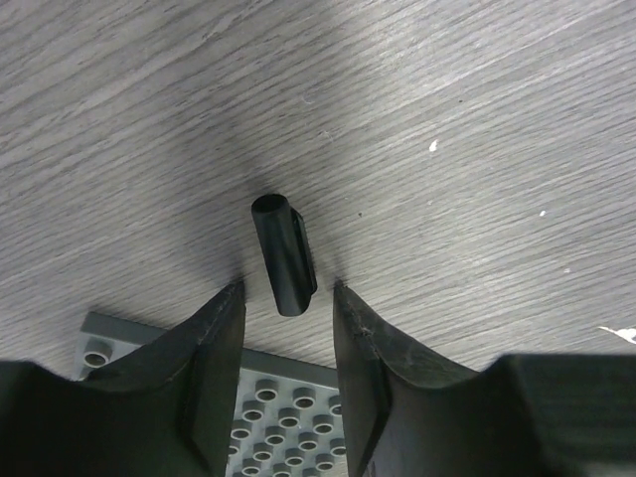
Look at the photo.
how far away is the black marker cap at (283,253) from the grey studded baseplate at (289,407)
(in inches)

About 3.4 inches, straight-line.

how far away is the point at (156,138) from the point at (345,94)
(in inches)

About 2.0 inches, straight-line.

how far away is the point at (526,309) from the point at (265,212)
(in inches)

About 4.3 inches, straight-line.

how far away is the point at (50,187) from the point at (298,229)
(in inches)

About 2.8 inches, straight-line.

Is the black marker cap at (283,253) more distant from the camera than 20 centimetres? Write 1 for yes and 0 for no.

0

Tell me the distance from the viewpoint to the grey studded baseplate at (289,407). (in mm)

Maybe 180 millimetres.

